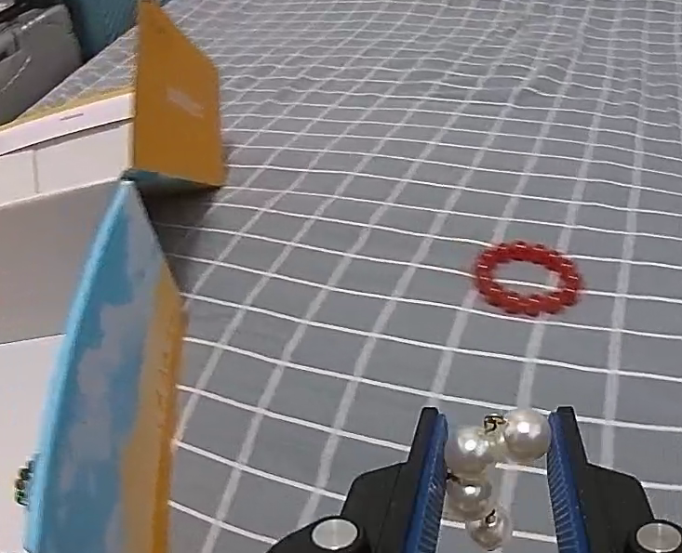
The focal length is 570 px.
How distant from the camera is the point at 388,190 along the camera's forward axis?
0.501 m

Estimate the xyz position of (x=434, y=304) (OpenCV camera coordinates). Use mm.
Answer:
(63, 19, 384)

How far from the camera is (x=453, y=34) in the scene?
0.801m

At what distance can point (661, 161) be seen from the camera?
490 mm

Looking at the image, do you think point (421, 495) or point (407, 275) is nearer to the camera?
point (421, 495)

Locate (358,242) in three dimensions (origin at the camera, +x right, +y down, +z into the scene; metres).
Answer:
(0.014, -0.027, 0.450)

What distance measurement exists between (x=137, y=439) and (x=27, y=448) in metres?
0.131

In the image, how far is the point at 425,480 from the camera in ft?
0.300

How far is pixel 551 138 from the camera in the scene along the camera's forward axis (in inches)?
21.28

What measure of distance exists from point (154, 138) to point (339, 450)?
9.38 inches

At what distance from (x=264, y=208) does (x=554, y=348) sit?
0.926 ft

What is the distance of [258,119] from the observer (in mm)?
668

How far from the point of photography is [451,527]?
0.265 meters

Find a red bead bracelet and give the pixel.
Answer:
[526,279]

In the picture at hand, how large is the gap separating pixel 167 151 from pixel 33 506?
0.278 meters

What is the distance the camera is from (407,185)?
0.504 meters

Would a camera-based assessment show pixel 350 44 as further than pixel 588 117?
Yes

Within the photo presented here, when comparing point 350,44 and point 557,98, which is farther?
point 350,44
